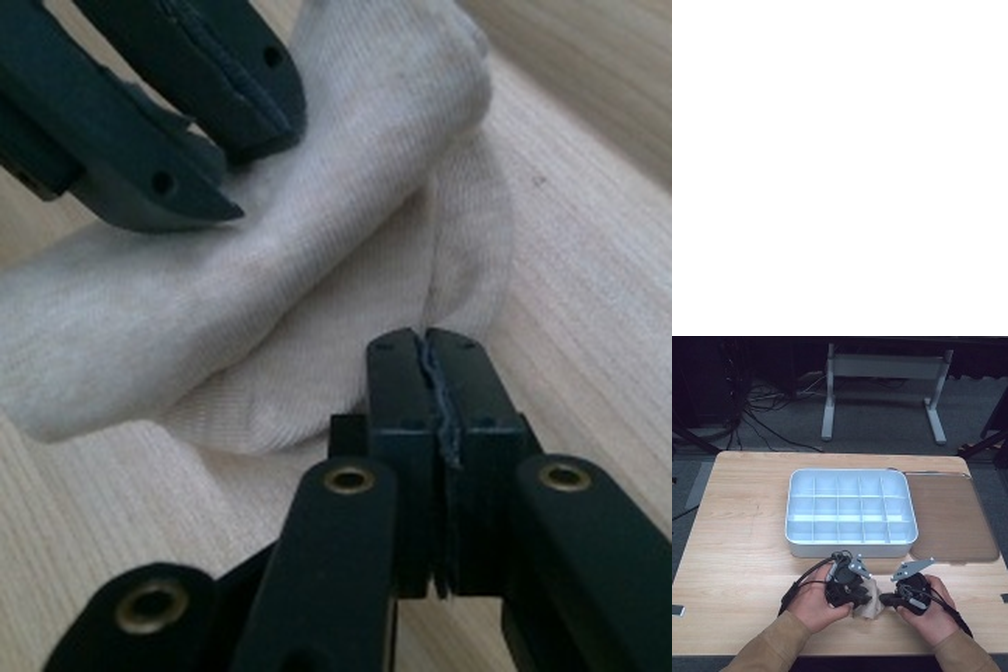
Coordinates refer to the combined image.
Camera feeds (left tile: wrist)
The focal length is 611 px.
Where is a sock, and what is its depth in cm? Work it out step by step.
Position in the image: (237, 295)
Opposite edges: (105, 427), (489, 85)
Apparent span = √((489 - 105)² + (427 - 85)²) = 514 px
Real span ≈ 7.2 cm
Depth = focal length × real span / apparent span = 611 × 7.2 / 514 = 8.6 cm
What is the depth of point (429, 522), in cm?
6.5
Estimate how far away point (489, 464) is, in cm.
6.2
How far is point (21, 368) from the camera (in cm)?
8.6
